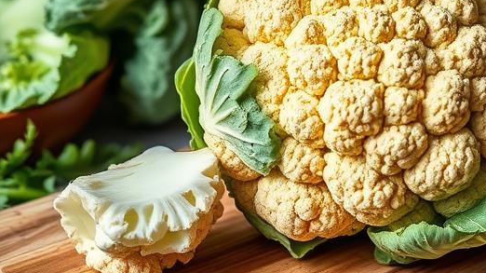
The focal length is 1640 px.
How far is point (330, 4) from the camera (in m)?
0.80
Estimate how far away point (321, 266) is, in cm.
81.6
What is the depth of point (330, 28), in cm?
79.4
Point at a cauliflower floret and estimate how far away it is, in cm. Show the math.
Location: (142, 211)
Edges: (73, 240), (221, 182)
Apparent span = √((221 - 73)² + (240 - 182)²) = 159 px
True span ≈ 7.7 cm
Distance from the camera = focal length × true span / apparent span = 1640 × 7.7 / 159 = 79.4 cm
